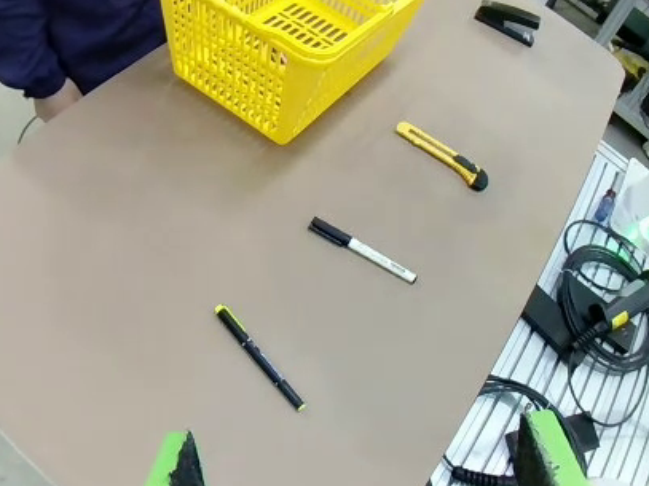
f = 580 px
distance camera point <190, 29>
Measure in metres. 0.622 m
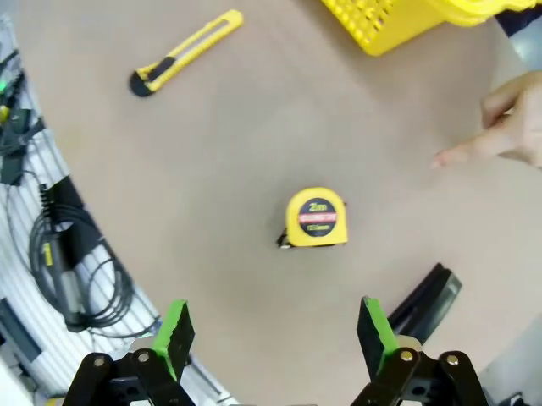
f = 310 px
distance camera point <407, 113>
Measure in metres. 0.309 m
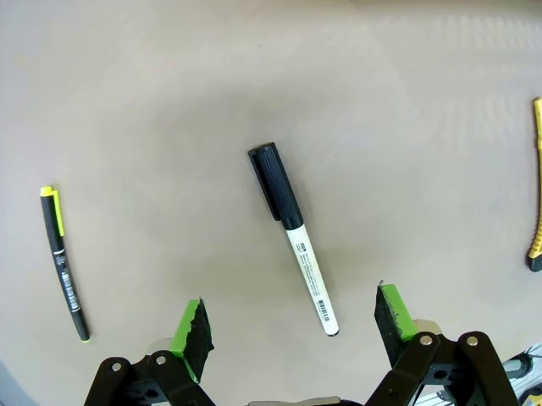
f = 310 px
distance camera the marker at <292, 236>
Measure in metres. 0.181 m
